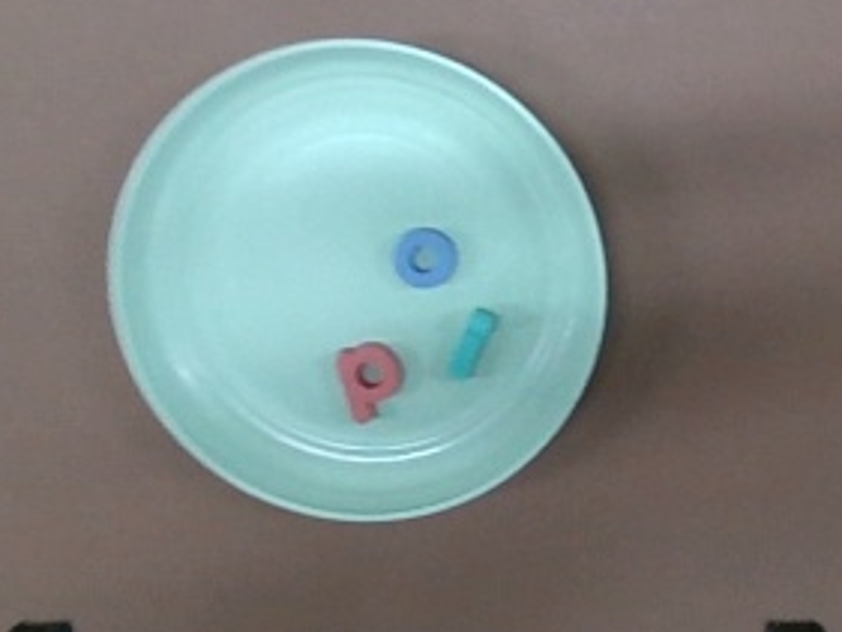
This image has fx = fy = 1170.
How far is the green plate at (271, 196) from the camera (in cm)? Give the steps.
Real size ≈ 19.6 cm
Edges: (109, 280), (603, 280)
Apparent size = 603 - 109 = 494 px
Depth = focal length * real size / apparent size = 1170 * 19.6 / 494 = 46.4 cm
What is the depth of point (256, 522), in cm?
50.6
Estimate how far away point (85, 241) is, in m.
0.485
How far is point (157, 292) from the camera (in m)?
0.470
